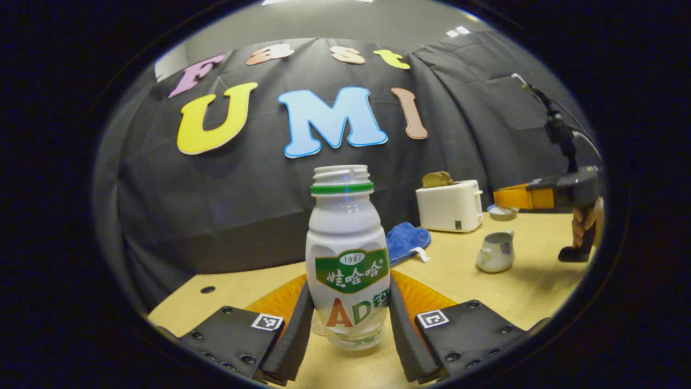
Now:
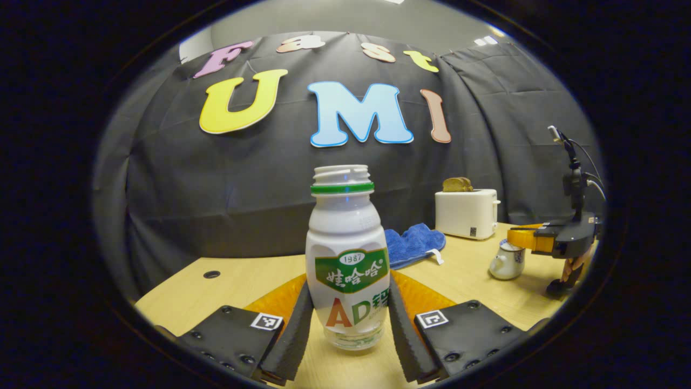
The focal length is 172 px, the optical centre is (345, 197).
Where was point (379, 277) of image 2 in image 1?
on the gripper
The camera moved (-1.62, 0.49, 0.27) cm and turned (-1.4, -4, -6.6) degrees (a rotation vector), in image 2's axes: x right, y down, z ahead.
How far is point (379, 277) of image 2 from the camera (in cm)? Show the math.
Same point in image 1: it moves with the camera, so can't triangulate
Depth by eye ≈ 9.1 cm
